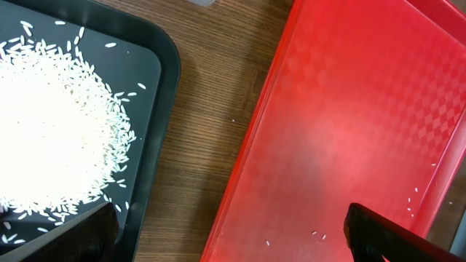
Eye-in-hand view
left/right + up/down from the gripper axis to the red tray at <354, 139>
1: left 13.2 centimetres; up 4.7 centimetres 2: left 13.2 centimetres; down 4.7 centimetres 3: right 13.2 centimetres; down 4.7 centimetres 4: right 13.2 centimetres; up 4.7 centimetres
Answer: 3
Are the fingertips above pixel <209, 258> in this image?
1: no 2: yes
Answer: 2
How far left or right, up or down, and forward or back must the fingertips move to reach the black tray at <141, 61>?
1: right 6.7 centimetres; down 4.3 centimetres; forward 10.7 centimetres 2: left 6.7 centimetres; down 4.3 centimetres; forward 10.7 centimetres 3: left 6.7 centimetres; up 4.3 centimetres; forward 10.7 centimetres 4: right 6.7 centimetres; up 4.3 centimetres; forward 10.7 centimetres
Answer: 3
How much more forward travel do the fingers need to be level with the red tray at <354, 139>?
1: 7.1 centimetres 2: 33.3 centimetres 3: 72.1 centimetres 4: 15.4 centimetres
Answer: 4
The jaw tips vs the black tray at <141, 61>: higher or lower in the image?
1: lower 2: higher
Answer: 1
